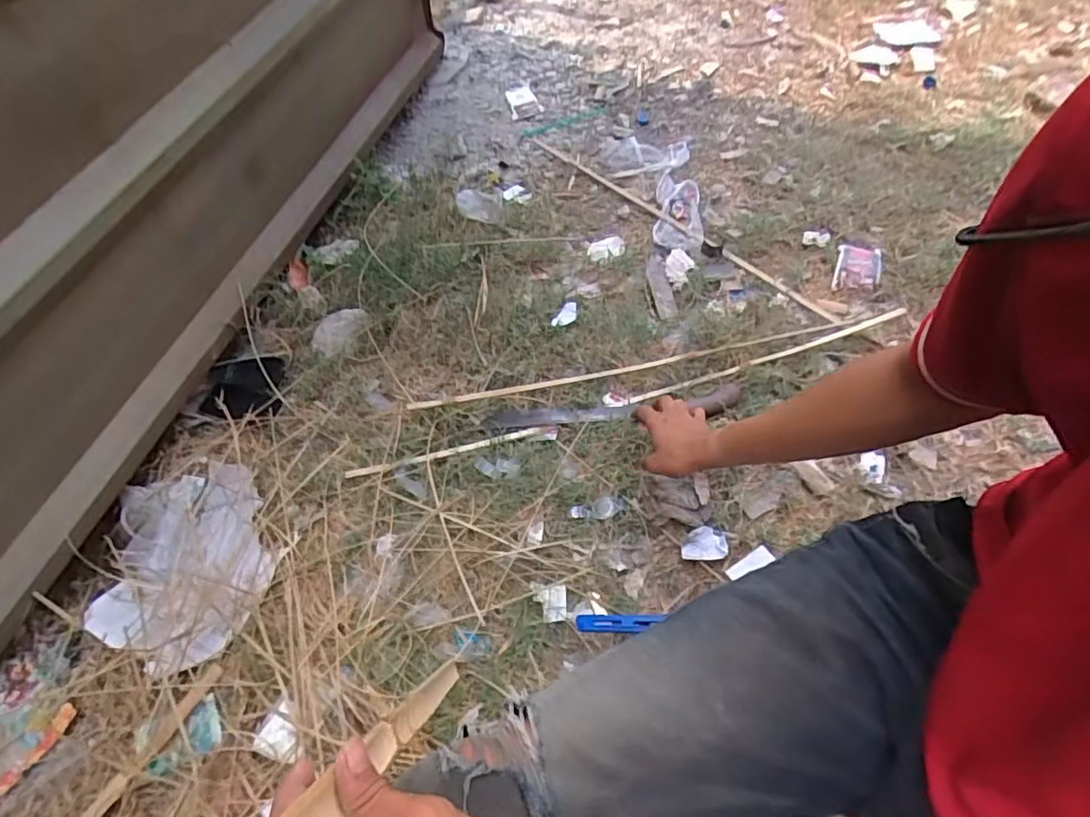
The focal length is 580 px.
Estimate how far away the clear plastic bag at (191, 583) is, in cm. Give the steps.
Edge pixels: (180, 476), (179, 671)
Physical size ≈ 27.1 cm
Size in pixels = sqrt((180 - 179)^2 + (671 - 476)^2) = 195 px
Depth = focal length * physical size / size in pixels = 580 * 27.1 / 195 = 80.6 cm
